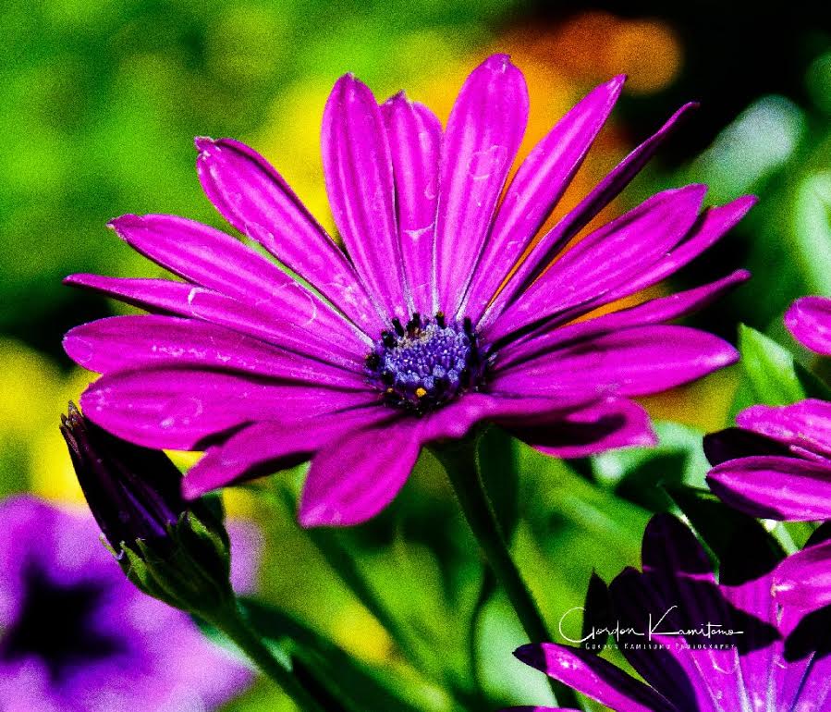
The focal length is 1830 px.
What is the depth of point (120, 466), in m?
0.162
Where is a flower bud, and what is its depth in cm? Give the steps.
Location: (152, 520)
Edges: (68, 411), (222, 607)
Size in pixels = sqrt((222 - 68)^2 + (607 - 411)^2) = 249 px
Real size ≈ 2.2 cm
Depth = focal length * real size / size in pixels = 1830 * 2.2 / 249 = 16.2 cm
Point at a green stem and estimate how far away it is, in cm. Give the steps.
Location: (495, 546)
Edges: (449, 446), (571, 706)
Size in pixels = sqrt((571 - 449)^2 + (706 - 446)^2) = 287 px
Real size ≈ 2.5 cm
Depth = focal length * real size / size in pixels = 1830 * 2.5 / 287 = 15.9 cm
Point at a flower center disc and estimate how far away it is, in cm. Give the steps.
Location: (426, 362)
Edges: (370, 374), (482, 350)
Size in pixels = sqrt((482 - 370)^2 + (374 - 350)^2) = 115 px
Real size ≈ 1.2 cm
Depth = focal length * real size / size in pixels = 1830 * 1.2 / 115 = 19.1 cm
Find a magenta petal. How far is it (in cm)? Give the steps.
Location: (191, 350)
Edges: (67, 334), (363, 378)
Size in pixels = sqrt((363 - 67)^2 + (378 - 334)^2) = 299 px
Real size ≈ 2.6 cm
Depth = focal length * real size / size in pixels = 1830 * 2.6 / 299 = 15.9 cm
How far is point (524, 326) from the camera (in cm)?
17.9
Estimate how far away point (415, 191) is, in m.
0.184
